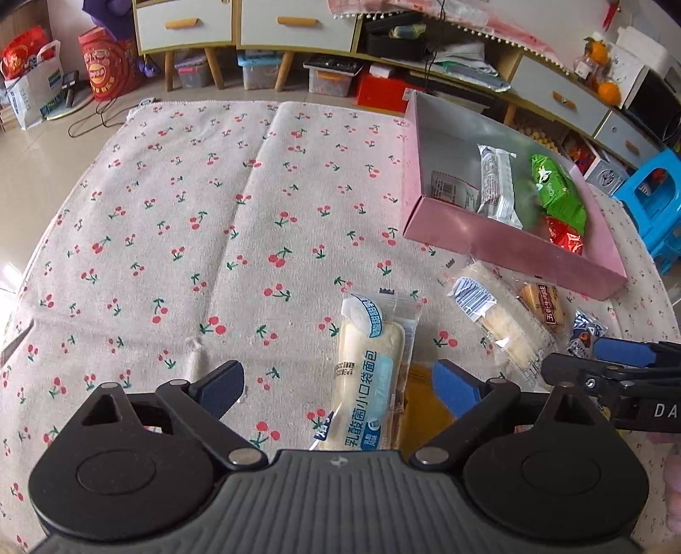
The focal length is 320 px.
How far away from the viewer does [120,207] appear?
0.224m

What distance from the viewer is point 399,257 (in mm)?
233

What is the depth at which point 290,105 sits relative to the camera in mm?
323

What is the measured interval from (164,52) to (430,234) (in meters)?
1.190

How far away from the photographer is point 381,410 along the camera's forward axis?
14.2 centimetres

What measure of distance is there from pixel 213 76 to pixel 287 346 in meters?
1.143

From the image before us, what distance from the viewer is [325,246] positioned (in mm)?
230

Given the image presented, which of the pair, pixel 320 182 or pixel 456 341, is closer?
pixel 456 341

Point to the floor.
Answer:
(42, 163)

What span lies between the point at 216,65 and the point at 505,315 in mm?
1175

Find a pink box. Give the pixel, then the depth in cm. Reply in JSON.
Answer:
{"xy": [502, 249], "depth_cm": 23.2}

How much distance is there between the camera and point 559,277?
243 mm

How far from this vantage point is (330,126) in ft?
1.026

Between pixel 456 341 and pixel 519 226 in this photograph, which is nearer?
pixel 456 341

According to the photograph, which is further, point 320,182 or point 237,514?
point 320,182

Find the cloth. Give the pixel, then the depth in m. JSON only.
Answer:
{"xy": [213, 213], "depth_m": 0.231}

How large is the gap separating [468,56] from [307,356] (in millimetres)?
1113

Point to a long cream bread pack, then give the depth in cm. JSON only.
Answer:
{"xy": [370, 375], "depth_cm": 14.8}

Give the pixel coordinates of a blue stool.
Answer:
(656,200)

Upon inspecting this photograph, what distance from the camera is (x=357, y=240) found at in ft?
0.768

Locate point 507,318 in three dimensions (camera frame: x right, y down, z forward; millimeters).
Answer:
(115, 20, 192)

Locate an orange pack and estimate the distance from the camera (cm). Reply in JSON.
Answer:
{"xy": [422, 405], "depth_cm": 17.2}

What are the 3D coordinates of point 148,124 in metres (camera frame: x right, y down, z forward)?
(-0.222, -0.193, 0.286)
